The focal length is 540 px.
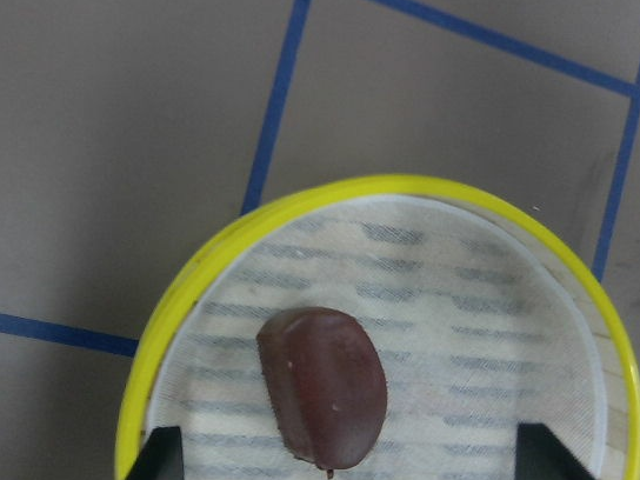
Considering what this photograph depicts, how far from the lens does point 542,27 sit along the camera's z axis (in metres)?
0.366

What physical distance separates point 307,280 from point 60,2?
0.207 m

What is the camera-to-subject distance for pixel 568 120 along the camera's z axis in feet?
1.225

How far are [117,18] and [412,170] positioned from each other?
19.4 centimetres

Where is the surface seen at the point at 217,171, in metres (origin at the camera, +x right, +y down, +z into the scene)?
(-0.060, -0.040, 0.316)

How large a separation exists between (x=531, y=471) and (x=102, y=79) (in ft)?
0.913

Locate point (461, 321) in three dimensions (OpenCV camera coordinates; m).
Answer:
(0.067, 0.039, 0.260)

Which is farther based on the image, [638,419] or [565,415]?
[565,415]

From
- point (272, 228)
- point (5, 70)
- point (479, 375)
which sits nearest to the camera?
point (272, 228)

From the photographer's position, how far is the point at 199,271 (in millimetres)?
201

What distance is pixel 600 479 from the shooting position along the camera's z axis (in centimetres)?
25.5

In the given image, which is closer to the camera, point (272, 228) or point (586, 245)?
point (272, 228)

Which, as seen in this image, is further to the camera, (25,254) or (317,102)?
(317,102)

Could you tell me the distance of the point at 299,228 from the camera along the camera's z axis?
23.3 centimetres

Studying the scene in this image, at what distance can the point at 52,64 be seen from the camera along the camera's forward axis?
0.292 m

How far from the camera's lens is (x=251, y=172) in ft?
1.052

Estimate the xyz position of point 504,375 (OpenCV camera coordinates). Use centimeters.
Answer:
(8.9, 6.6, 26.6)

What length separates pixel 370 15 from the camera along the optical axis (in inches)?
13.22

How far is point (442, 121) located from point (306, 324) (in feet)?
0.622

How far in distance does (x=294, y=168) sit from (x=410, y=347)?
13.1cm

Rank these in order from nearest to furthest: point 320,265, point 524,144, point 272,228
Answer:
point 272,228 → point 320,265 → point 524,144

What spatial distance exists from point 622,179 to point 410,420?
248mm

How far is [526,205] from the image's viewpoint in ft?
1.204
